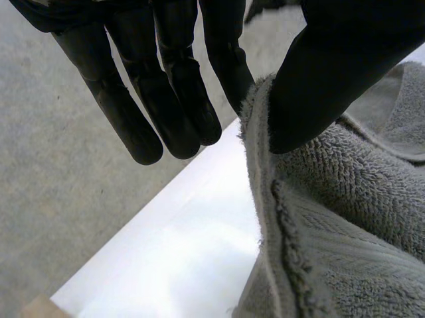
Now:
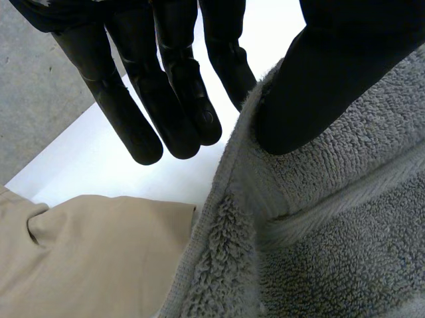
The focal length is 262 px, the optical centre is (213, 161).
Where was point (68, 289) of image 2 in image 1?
out of view
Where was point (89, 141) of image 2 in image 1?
[129, 255]
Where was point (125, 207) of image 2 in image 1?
out of view
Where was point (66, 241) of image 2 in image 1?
out of view
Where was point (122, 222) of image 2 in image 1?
out of view
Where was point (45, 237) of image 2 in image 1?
out of view
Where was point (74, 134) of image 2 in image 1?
[115, 246]
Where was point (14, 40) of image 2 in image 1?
[79, 173]
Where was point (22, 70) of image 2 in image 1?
[81, 195]
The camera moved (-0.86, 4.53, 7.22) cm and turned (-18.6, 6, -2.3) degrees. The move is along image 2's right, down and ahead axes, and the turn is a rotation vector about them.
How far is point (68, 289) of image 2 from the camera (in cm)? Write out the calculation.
Match in image 1: out of view, so can't triangulate
Estimated depth ≈ 19.4 cm
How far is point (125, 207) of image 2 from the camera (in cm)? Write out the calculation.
Match in image 1: out of view, so can't triangulate
Estimated depth ≈ 22.6 cm
